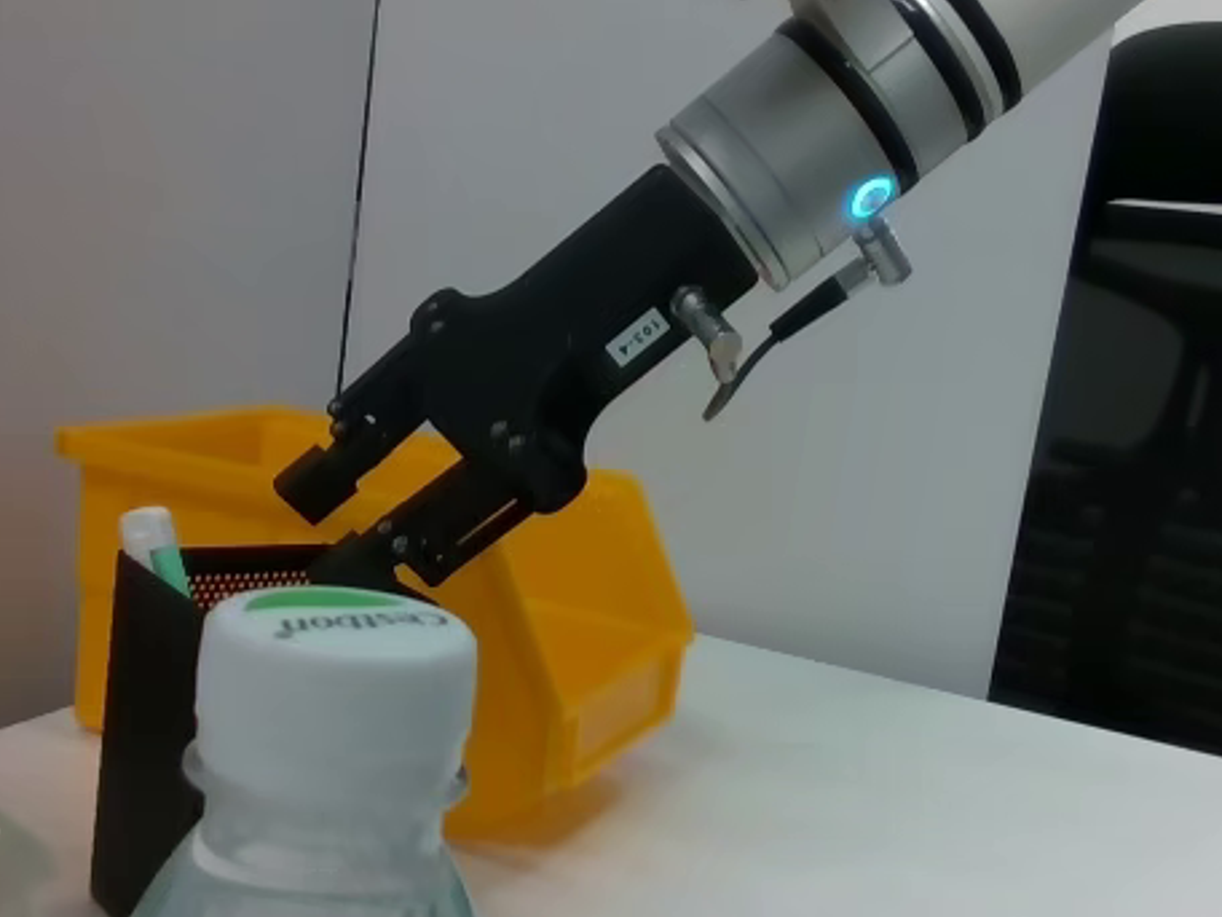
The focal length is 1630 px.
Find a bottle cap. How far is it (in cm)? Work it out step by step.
Location: (336, 693)
Opposite edges: (200, 685), (472, 708)
Size in pixels = sqrt((472 - 200)^2 + (708 - 685)^2) = 273 px
Physical size ≈ 3.1 cm
Depth = focal length * physical size / size in pixels = 1630 * 3.1 / 273 = 18.5 cm
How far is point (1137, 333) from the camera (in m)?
1.80
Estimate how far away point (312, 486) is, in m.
0.49
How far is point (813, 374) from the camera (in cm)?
89.0
